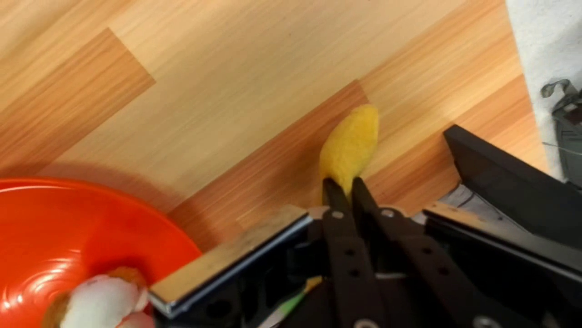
Prompt: For the log: distance between the spot at column 509, row 177 and the spot at pixel column 393, row 289? Give it in mm.
Response: 116 mm

Prompt: Is the wooden counter at column 218, row 100 further away from the camera than the spot at pixel column 216, row 262? (yes/no)
Response: Yes

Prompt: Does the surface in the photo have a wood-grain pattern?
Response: Yes, the surface has a wood-grain pattern.

Prompt: I want the one farther from the camera, the spot at pixel column 311, row 182 or the spot at pixel column 356, row 59.
Response: The spot at pixel column 311, row 182

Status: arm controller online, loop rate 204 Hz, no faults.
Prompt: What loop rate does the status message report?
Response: 204 Hz

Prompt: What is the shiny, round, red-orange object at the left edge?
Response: A bowl or dish

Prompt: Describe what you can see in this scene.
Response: A black gripper reaches over a wood-grain surface toward a small yellow object. A red-orange dish at the lower left holds something white and brown, and there is white material and dark equipment on the right.

Prompt: Guess how far the spot at column 509, row 177 is from the lens. Give it in mm.
Response: 167 mm

